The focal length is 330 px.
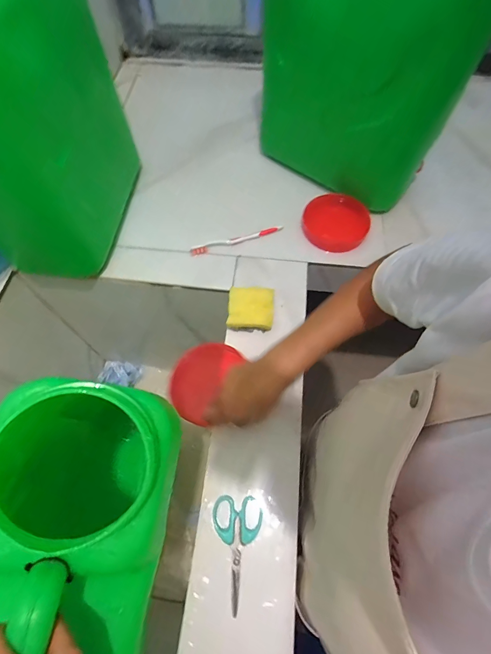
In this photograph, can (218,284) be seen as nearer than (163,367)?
Yes

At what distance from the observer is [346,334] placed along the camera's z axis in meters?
0.392

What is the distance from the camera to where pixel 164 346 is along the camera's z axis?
2.954ft

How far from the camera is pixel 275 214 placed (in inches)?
30.55

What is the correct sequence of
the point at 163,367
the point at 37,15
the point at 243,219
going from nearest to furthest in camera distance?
the point at 37,15
the point at 243,219
the point at 163,367

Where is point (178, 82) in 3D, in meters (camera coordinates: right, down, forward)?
(-0.182, -0.666, 0.905)

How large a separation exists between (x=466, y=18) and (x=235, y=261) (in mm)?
581

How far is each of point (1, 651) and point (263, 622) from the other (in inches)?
11.51

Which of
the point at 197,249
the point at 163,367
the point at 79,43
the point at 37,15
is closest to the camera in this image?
the point at 37,15

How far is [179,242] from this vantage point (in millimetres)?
845

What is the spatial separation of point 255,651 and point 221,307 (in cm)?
46.9

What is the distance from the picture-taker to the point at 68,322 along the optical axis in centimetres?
78.1

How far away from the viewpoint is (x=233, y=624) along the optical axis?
386 millimetres

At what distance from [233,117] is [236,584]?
3.538 feet

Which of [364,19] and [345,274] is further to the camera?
[345,274]

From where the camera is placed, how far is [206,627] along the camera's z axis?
38.5 cm

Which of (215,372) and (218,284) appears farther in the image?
(218,284)

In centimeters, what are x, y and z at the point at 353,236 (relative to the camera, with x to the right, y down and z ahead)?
(20.3, -16.8, 62.1)

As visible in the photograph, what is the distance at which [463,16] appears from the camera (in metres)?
0.561

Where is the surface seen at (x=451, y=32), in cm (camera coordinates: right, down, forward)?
(36.8, -52.6, 59.4)

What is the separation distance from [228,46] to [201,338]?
2.390 feet

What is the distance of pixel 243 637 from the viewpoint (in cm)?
38.1

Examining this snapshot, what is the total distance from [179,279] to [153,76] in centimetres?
68.9
